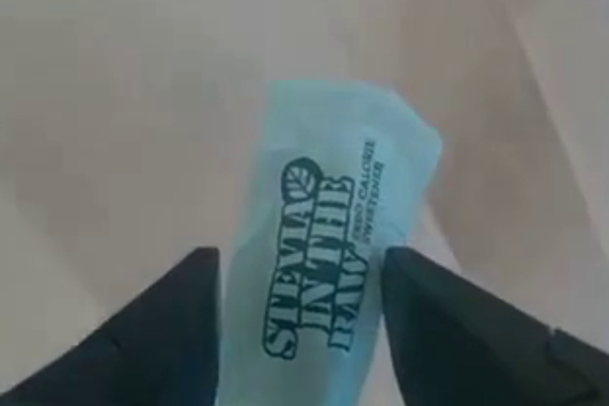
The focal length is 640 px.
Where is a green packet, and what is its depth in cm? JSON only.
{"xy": [348, 153], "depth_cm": 10.0}
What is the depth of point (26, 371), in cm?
17.1
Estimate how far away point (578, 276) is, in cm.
21.6
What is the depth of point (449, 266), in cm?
20.0
